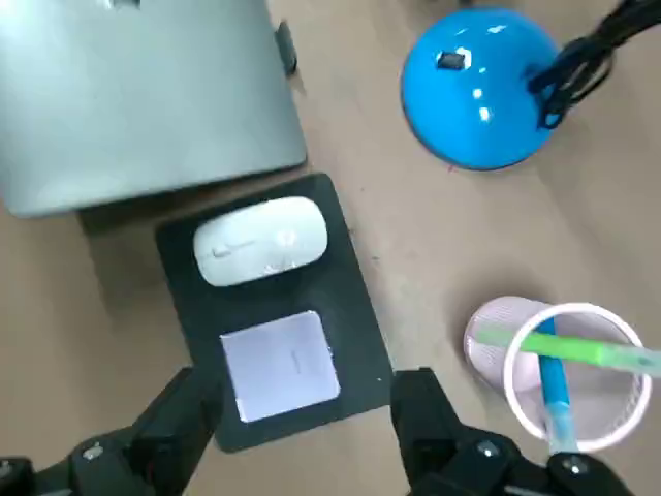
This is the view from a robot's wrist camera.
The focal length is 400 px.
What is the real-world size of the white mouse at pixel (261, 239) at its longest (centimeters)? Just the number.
11.3

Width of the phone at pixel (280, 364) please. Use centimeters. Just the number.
8.9

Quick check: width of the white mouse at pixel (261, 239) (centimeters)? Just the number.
5.8

